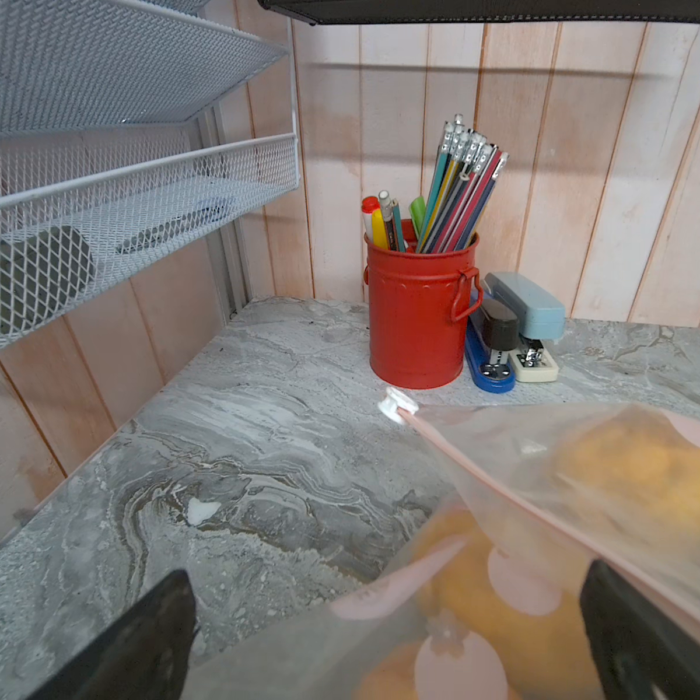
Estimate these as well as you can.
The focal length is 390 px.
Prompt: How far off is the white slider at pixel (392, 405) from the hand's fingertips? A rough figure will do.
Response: 231 millimeters

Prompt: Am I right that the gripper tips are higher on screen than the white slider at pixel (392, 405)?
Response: no

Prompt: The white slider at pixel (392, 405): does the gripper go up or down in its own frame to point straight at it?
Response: down

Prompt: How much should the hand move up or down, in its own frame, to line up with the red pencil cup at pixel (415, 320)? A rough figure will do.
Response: 28 millimeters down

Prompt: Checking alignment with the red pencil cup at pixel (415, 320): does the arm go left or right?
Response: right

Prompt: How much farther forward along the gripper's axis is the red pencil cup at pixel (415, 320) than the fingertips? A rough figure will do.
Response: 228 millimeters

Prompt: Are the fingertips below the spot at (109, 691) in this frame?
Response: no

